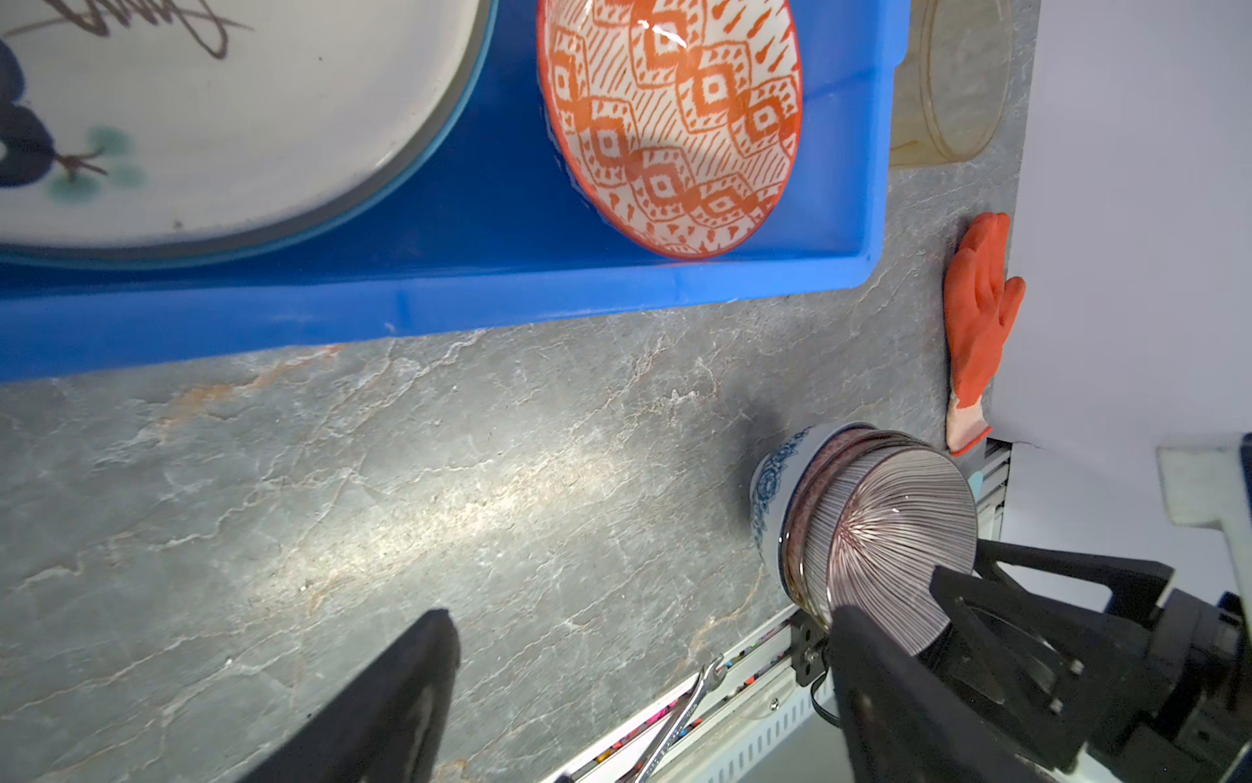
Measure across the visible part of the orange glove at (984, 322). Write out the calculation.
True span ≈ 22.2 cm
Edges: (984, 213), (984, 438)
Span in pixels = 438 − 213 = 225 px
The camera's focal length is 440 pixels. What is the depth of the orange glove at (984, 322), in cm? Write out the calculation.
Depth = focal length × true span ÷ span in pixels = 440 × 22.2 ÷ 225 = 43.4 cm
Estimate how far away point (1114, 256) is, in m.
0.424
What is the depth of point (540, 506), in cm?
23.3
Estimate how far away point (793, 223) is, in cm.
20.4
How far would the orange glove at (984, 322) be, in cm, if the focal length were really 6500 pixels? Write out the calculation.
Depth = focal length × true span ÷ span in pixels = 6500 × 22.2 ÷ 225 = 641.3 cm
